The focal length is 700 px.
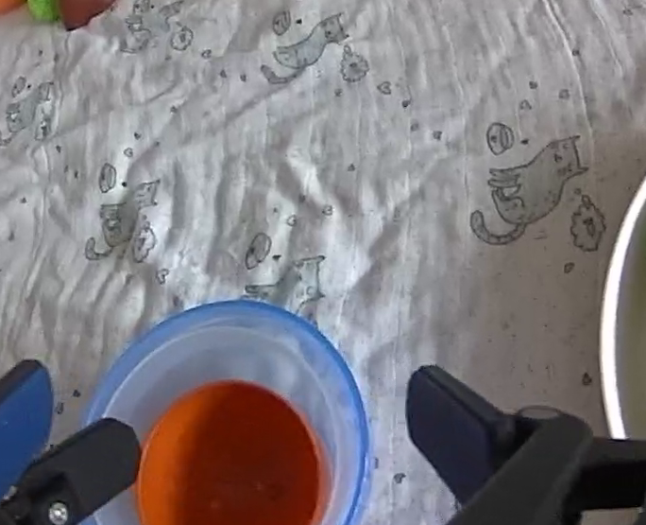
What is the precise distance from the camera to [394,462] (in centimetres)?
23.0

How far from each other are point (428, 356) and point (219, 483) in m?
0.082

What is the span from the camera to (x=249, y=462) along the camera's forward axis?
218mm

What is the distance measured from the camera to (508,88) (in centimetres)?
27.1

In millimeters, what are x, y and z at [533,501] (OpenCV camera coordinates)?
(24, 27, 74)

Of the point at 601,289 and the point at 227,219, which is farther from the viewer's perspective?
the point at 227,219

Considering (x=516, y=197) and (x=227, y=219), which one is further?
(x=227, y=219)

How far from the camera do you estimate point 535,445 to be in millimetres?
88

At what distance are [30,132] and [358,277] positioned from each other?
0.235 metres

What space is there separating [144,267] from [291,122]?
91 millimetres

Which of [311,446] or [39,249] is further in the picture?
[39,249]

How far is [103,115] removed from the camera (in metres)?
0.357

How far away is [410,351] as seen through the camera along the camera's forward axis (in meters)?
0.244

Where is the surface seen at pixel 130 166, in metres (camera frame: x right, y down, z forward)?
(-0.094, -0.047, 0.333)

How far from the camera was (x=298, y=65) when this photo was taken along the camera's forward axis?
31.7 cm

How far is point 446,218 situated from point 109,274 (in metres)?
0.155

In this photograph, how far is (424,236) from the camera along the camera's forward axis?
0.848 ft

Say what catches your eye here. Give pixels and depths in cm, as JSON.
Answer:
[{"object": "orange bowl", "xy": [232, 475], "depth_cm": 21.9}, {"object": "blue bowl", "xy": [322, 348], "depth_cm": 20.9}]
